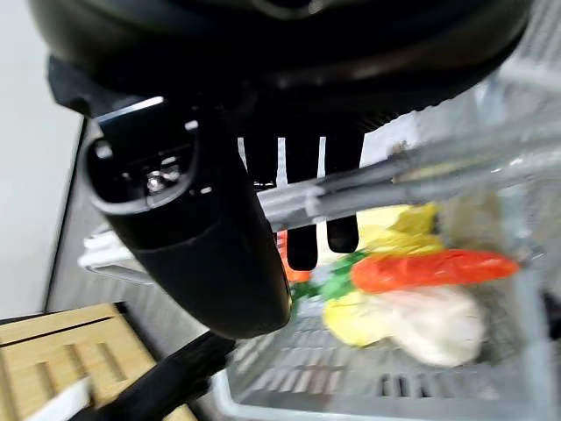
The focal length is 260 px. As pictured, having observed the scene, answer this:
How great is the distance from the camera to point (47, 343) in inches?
36.44

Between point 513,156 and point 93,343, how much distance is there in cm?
128.2

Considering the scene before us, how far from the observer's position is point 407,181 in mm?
87

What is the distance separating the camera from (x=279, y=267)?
75mm

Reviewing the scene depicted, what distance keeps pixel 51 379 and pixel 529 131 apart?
3.908 feet

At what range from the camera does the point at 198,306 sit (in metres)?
0.07

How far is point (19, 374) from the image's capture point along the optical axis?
78.6 centimetres

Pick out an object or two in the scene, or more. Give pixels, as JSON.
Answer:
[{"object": "vegetables", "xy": [412, 294]}]

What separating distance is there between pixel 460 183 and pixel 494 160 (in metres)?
0.01

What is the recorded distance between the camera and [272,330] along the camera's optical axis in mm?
90

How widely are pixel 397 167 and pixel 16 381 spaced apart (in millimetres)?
1174

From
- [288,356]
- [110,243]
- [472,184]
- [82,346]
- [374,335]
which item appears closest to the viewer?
[472,184]

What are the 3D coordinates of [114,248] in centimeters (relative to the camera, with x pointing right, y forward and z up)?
(-9.2, 14.7, -1.6)

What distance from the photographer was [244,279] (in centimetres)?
6.7

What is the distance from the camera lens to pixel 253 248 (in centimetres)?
6.4

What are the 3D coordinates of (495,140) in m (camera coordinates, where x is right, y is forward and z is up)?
(0.067, 0.082, 0.024)

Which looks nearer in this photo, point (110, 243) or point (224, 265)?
point (224, 265)

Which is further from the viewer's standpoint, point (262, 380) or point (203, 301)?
point (262, 380)
